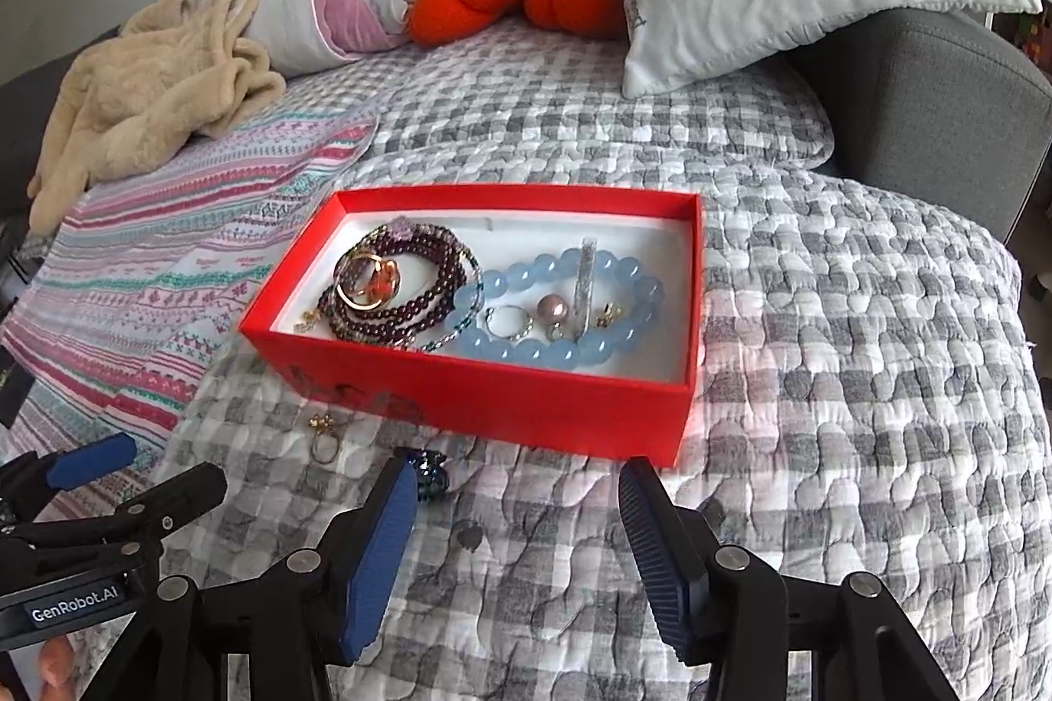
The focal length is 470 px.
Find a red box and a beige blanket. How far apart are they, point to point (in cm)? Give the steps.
Red box: at (562, 411), depth ≈ 15.3 cm
Beige blanket: at (179, 71), depth ≈ 59.0 cm
Difference in the image plane ≈ 84.7 cm
Depth difference = 59.0 - 15.3 = 43.7 cm
Distance = sqrt(difference in the image plane^2 + depth difference^2) = sqrt(84.7^2 + 43.7^2) = 95.3 cm
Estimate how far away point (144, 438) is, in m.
0.28
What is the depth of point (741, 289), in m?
0.21
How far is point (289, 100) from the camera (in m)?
0.64
